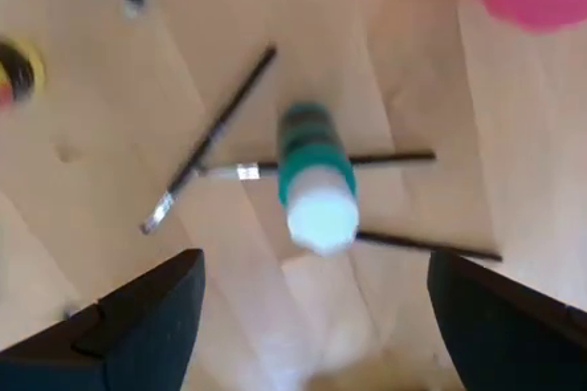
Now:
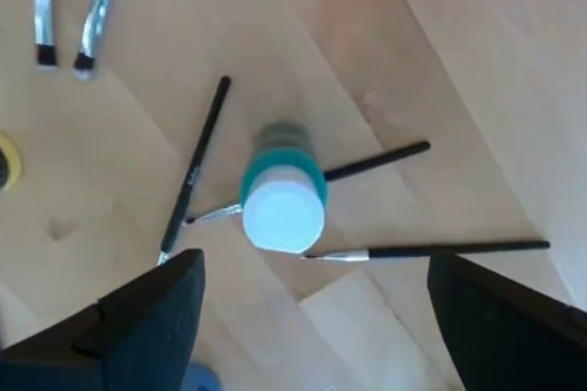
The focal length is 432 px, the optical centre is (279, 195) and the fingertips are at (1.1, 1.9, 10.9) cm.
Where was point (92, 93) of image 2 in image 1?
[134, 29]
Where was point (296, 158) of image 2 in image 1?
[336, 158]
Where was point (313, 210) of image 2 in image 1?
[349, 216]
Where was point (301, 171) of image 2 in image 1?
[342, 177]
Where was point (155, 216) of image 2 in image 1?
[168, 160]
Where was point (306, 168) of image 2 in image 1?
[345, 173]
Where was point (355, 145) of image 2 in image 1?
[371, 137]
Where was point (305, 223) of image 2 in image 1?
[339, 226]
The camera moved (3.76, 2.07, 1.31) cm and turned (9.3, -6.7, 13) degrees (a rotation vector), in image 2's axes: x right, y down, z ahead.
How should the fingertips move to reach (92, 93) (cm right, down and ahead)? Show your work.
Match in image 1: (134, 29)
Lens distortion: small
With the camera's turn undone = (134, 29) rotated by (-9.3, 6.7, -13) degrees = (169, 137)
Parallax in x = 169 - 92 = 77 px
Pixels from centre = 169 - 279 = -110 px
Depth = (focal length * move right - pixels from centre * move ahead) / parallax = (432 * 3.76 - (-110) * 1.31) / 77 = (1624.32 - (-144.1)) / 77 = 1768.42 / 77 = 23.0 cm
Right of the camera = (x - centre x) * depth / focal length = (92 - 279) * 23.0 / 432 = -10.0 cm
Down from the camera = (y - centre y) * depth / focal length = (93 - 195) * 23.0 / 432 = -5.4 cm
Offset = (right, down, depth) - fingertips = (-10.0, -5.4, 23.0) - (1.1, 1.9, 10.9) = (-11.1, -7.3, 12.1) cm
Is that point where the fingertips would close? no
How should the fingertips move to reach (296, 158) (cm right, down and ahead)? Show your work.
Match in image 1: (336, 158)
Lens distortion: small
With the camera's turn undone = (336, 158) rotated by (-9.3, 6.7, -13) degrees = (386, 210)
Parallax in x = 386 - 296 = 90 px
Pixels from centre = 386 - 279 = 107 px
Depth = (focal length * move right - pixels from centre * move ahead) / parallax = (432 * 3.76 - 107 * 1.31) / 90 = (1624.32 - 140.17) / 90 = 1484.15 / 90 = 16.5 cm
Right of the camera = (x - centre x) * depth / focal length = (296 - 279) * 16.5 / 432 = 0.6 cm
Down from the camera = (y - centre y) * depth / focal length = (158 - 195) * 16.5 / 432 = -1.4 cm
Offset = (right, down, depth) - fingertips = (0.6, -1.4, 16.5) - (1.1, 1.9, 10.9) = (-0.5, -3.3, 5.6) cm
Is that point where the fingertips would close? no
